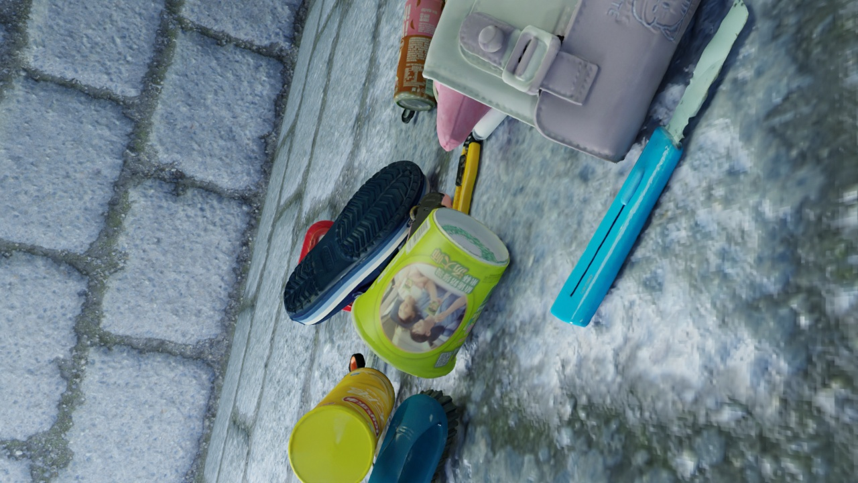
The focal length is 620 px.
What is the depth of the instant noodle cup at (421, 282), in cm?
55.0
